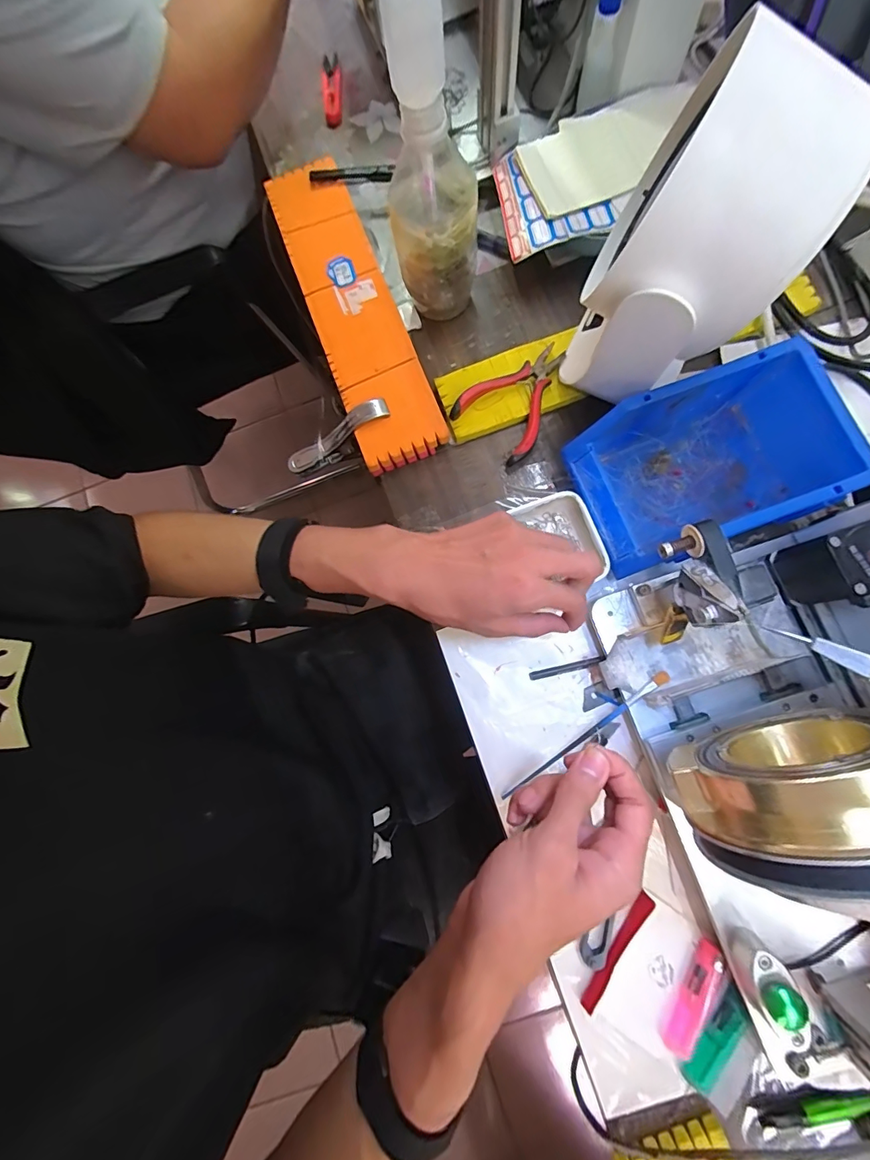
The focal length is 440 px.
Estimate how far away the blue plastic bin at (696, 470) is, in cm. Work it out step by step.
Edge pixels: (586, 505), (847, 408)
Actual size across the line of sight ≈ 22.8 cm
Apparent size = √((847 − 586)² + (505 − 408)²) = 278 px
Depth = focal length × actual size / apparent size = 440 × 22.8 / 278 = 36.1 cm
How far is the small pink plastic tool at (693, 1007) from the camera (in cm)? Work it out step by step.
Edge pixels: (718, 949), (669, 1052)
Actual size across the line of sight ≈ 8.5 cm
Apparent size = √((718 − 669)² + (1052 − 949)²) = 114 px
Depth = focal length × actual size / apparent size = 440 × 8.5 / 114 = 32.8 cm
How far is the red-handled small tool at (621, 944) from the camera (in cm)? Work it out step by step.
Edge pixels: (649, 896), (583, 1008)
Actual size across the line of sight ≈ 9.9 cm
Apparent size = √((649 − 583)² + (1008 − 896)²) = 130 px
Depth = focal length × actual size / apparent size = 440 × 9.9 / 130 = 33.5 cm
